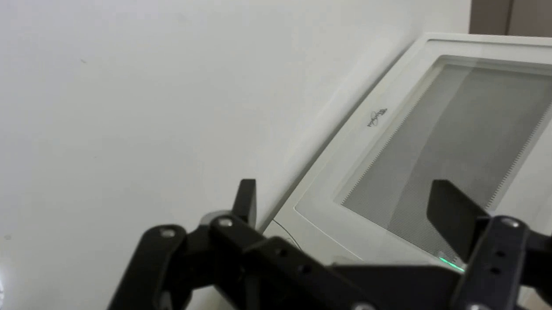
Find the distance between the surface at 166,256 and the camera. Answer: approximately 3.8 inches
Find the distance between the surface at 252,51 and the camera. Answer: approximately 14.9 inches
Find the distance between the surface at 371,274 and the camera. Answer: approximately 3.6 inches
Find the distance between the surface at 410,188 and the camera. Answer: approximately 16.7 inches
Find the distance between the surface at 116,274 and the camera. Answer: approximately 14.4 inches
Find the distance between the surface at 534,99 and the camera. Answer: approximately 16.6 inches
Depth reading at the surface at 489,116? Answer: approximately 17.0 inches
